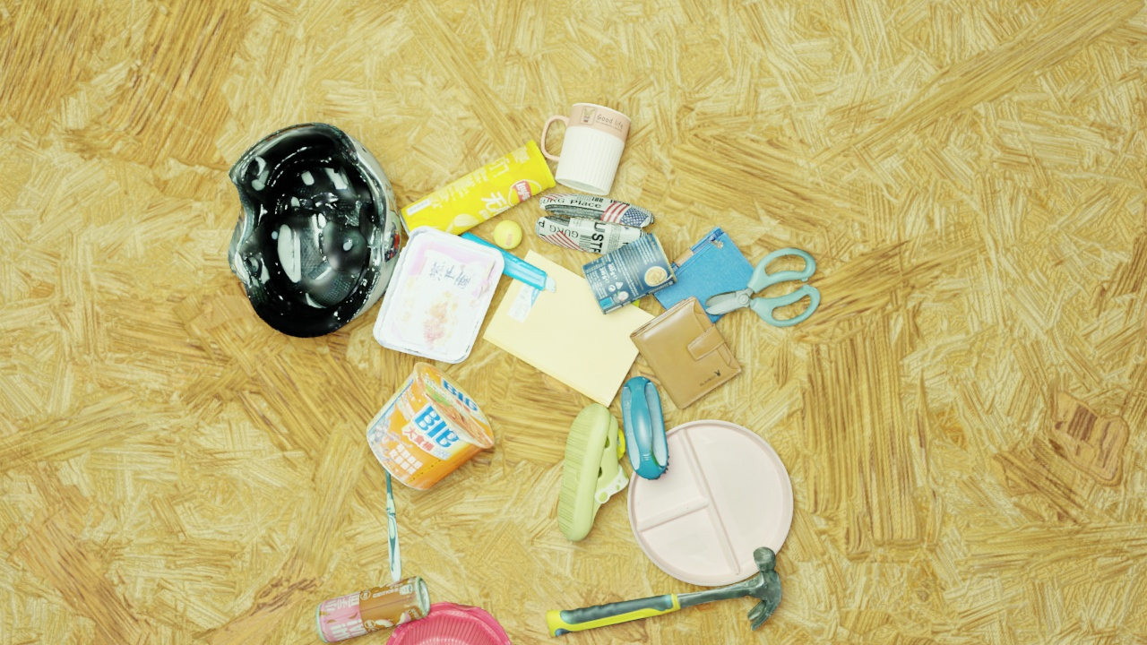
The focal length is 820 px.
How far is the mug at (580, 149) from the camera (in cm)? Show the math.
Edge pixels: (594, 104), (568, 187)
Physical size parallel to the image plane ~ 12.1 cm
Size in pixels = sqrt((594 - 568)**2 + (187 - 104)**2) = 87 px
Distance = focal length * physical size / size in pixels = 820 * 12.1 / 87 = 114.0 cm
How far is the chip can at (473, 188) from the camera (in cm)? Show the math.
Edge pixels: (408, 231), (546, 161)
Physical size parallel to the image plane ~ 21.5 cm
Size in pixels = sqrt((546 - 408)**2 + (231 - 161)**2) = 155 px
Distance = focal length * physical size / size in pixels = 820 * 21.5 / 155 = 113.7 cm
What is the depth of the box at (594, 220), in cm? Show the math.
Edge pixels: (539, 200), (653, 221)
Physical size parallel to the image plane ~ 16.2 cm
Size in pixels = sqrt((653 - 539)**2 + (221 - 200)**2) = 116 px
Distance = focal length * physical size / size in pixels = 820 * 16.2 / 116 = 114.5 cm
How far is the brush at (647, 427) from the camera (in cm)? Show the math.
Edge pixels: (635, 376), (651, 479)
Physical size parallel to the image plane ~ 14.2 cm
Size in pixels = sqrt((651 - 635)**2 + (479 - 376)**2) = 104 px
Distance = focal length * physical size / size in pixels = 820 * 14.2 / 104 = 112.0 cm
